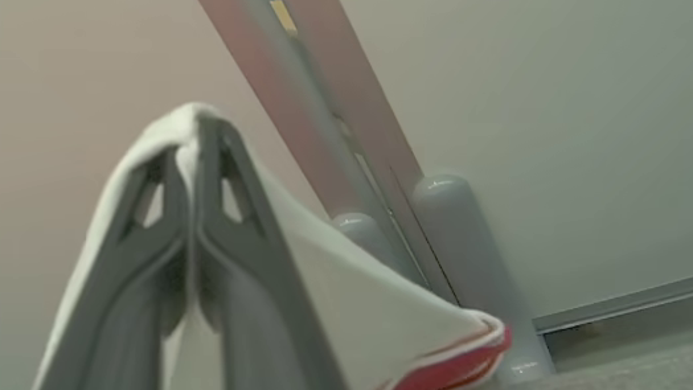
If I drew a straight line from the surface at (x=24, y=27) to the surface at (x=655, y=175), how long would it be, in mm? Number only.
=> 408
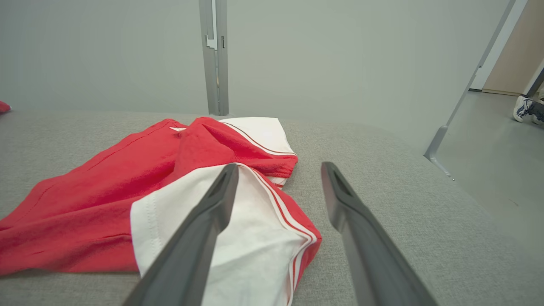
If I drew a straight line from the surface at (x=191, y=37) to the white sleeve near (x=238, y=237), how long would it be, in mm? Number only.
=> 685
